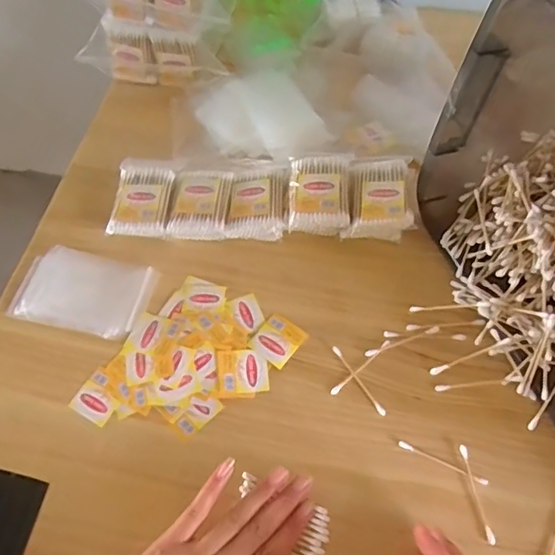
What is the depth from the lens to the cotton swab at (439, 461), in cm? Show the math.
Edge pixels: (397, 442), (488, 484)
Actual span across the view ≈ 8.1 cm
Span in the image = √((488 - 397)² + (484 - 442)²) = 100 px
Focal length ≈ 530 px
Depth = focal length · actual span / span in the image = 530 · 8.1 / 100 = 42.9 cm
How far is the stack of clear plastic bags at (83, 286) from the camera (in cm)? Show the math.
Edge pixels: (23, 278), (146, 307)
Actual span across the view ≈ 12.1 cm
Span in the image = √((146 - 23)² + (307 - 278)²) = 126 px
Depth = focal length · actual span / span in the image = 530 · 12.1 / 126 = 50.9 cm
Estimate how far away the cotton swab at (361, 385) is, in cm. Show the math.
Edge pixels: (331, 346), (384, 416)
Actual span across the view ≈ 7.6 cm
Span in the image = √((384 - 331)² + (416 - 346)²) = 88 px
Depth = focal length · actual span / span in the image = 530 · 7.6 / 88 = 45.8 cm
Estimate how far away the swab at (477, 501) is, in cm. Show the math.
Edge pixels: (461, 444), (491, 545)
Actual span across the view ≈ 8.2 cm
Span in the image = √((491 - 461)² + (545 - 444)²) = 105 px
Depth = focal length · actual span / span in the image = 530 · 8.2 / 105 = 41.4 cm
